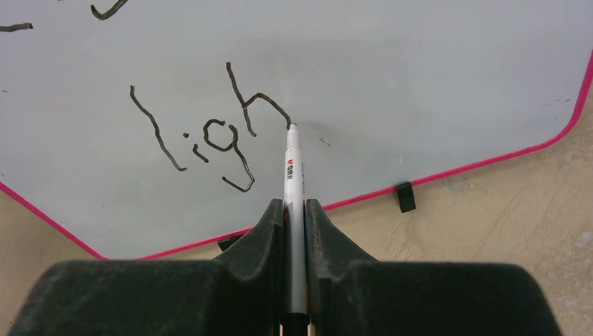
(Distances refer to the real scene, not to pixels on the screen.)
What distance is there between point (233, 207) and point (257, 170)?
4.4 cm

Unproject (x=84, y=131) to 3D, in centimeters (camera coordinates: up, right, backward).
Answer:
(2.3, -13.5, -19.8)

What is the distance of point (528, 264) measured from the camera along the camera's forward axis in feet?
0.82

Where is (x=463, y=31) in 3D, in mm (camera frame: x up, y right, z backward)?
(76, 93, -173)

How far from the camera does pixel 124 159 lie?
0.703ft

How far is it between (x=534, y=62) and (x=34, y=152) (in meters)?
0.32

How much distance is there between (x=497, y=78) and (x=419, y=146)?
0.207 ft

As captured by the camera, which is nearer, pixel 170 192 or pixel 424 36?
pixel 424 36

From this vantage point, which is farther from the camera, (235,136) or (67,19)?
(235,136)

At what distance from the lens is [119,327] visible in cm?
3.0

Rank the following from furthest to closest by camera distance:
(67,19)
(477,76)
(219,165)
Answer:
1. (219,165)
2. (477,76)
3. (67,19)

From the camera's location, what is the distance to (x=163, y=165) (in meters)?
0.22

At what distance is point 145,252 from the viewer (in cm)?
27.9

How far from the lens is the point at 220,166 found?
22.5 cm

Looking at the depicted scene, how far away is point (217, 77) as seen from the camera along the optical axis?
18.2 cm

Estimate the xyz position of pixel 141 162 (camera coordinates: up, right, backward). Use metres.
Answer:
(0.004, -0.108, -0.217)

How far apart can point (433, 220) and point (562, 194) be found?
105mm

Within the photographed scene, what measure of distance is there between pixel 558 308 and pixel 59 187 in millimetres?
395

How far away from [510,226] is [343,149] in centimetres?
16.4

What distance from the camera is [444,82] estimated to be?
0.19m

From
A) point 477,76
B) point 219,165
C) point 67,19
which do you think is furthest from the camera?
point 219,165

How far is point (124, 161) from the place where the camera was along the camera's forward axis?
0.707 ft

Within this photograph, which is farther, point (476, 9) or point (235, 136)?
point (235, 136)
